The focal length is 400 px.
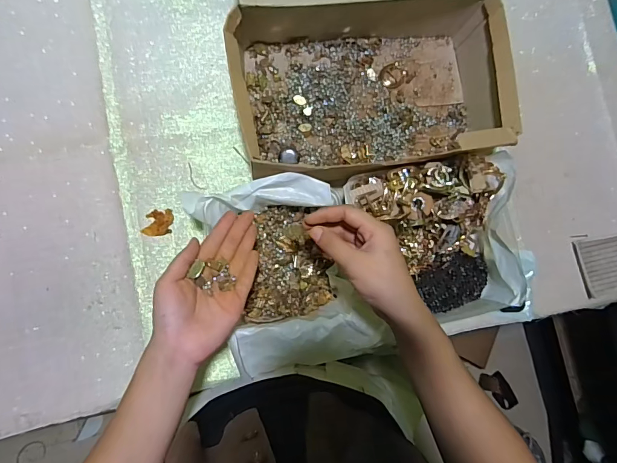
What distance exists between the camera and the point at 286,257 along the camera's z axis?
0.480m

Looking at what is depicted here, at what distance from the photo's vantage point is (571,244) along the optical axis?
0.564 m

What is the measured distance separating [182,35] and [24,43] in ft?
0.649

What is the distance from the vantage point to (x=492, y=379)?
120.9 centimetres

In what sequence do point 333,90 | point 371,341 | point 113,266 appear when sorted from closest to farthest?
point 371,341 → point 113,266 → point 333,90

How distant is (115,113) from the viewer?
0.524 m

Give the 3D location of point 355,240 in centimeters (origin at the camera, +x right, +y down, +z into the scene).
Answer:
(4.7, 0.9, 38.9)

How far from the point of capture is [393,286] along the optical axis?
0.337m

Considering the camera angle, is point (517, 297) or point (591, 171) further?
point (591, 171)

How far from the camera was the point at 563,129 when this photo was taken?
582 mm

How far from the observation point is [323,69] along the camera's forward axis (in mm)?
557

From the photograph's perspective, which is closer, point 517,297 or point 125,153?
point 517,297

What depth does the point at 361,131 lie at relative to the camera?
550 mm

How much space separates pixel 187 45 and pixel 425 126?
0.347 meters

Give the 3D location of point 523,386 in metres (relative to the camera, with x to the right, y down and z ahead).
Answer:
(0.679, 0.490, 1.241)

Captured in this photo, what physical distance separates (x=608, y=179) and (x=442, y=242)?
289mm

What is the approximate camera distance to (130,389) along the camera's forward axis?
35.5 cm

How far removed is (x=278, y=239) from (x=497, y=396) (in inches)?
42.13

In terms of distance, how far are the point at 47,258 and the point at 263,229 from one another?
0.883 ft

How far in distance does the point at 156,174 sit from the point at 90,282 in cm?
15.7

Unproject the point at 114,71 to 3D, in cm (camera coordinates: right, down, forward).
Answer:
(-25.5, -21.1, 53.0)

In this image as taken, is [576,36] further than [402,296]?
Yes

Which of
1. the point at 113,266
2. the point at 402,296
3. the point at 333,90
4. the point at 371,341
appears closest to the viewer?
the point at 402,296
